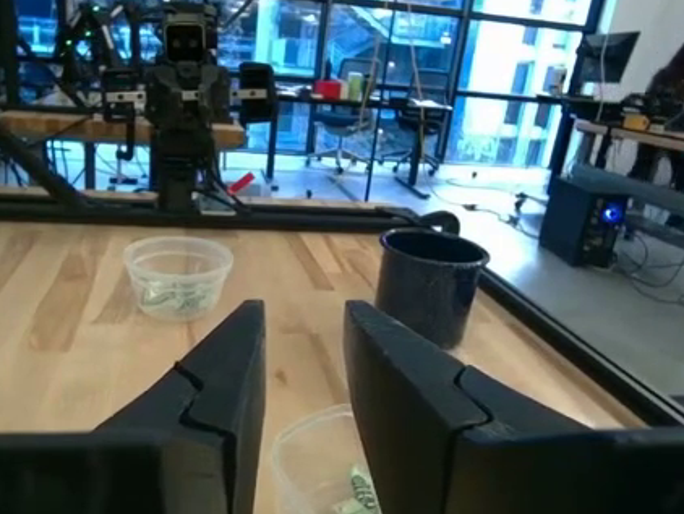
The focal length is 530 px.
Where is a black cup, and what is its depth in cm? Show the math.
Position in the image: (440, 266)
Opposite edges: (381, 268), (471, 299)
Size in the image = √((471 − 381)² + (299 − 268)²) = 95 px
True size ≈ 8.4 cm
Depth = focal length × true size ÷ size in the image = 530 × 8.4 ÷ 95 = 46.9 cm
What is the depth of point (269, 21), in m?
4.14
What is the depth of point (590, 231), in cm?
324.1
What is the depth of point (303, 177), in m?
4.12
